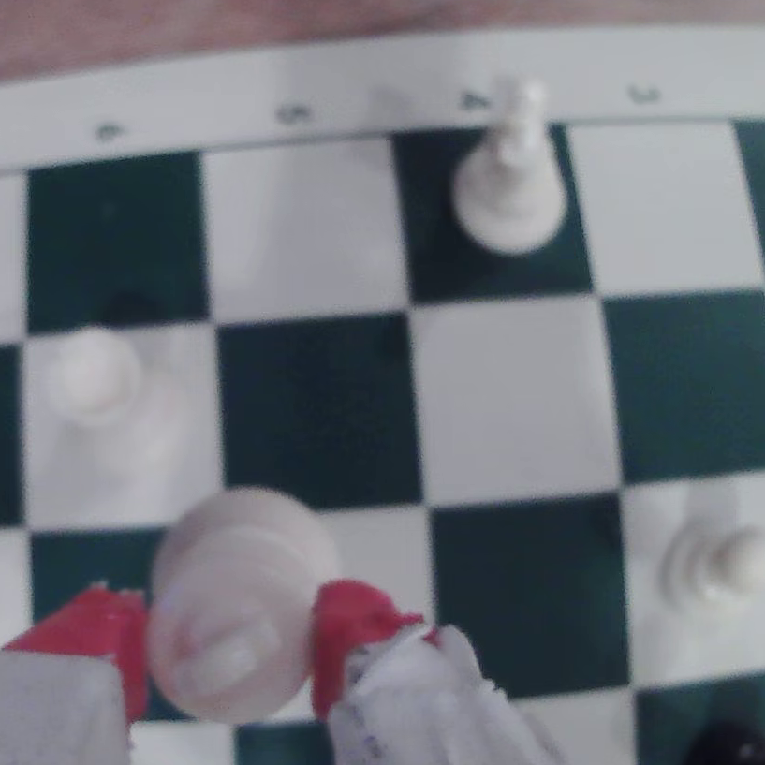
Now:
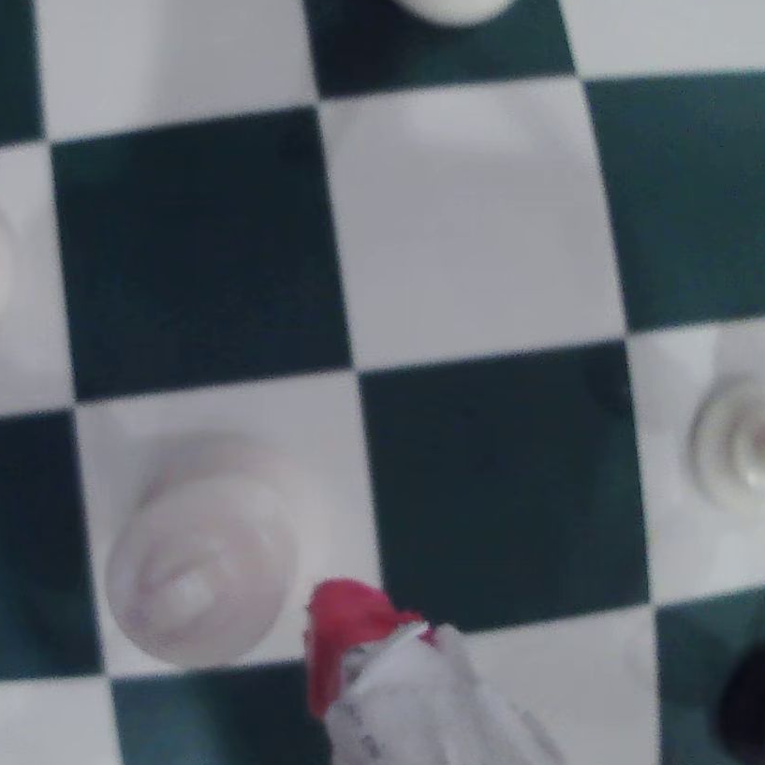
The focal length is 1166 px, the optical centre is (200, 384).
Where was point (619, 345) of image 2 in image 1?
[615, 495]
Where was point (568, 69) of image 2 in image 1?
[590, 289]
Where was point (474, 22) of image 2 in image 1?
[523, 252]
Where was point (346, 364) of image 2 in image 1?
[420, 501]
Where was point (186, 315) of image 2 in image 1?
[307, 459]
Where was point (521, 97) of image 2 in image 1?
[554, 310]
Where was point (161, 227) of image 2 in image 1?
[292, 394]
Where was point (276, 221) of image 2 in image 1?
[375, 395]
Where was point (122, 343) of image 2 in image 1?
[261, 477]
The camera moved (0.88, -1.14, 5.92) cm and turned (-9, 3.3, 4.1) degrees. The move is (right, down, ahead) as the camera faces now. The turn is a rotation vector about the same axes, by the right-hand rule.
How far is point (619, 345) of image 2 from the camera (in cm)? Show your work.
Same point in image 1: (615, 495)
Lens distortion: too large to triangulate
Estimated depth ≈ 14.8 cm
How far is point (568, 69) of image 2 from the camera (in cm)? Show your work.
Same point in image 1: (590, 289)
Lens distortion: too large to triangulate
Estimated depth ≈ 15.1 cm
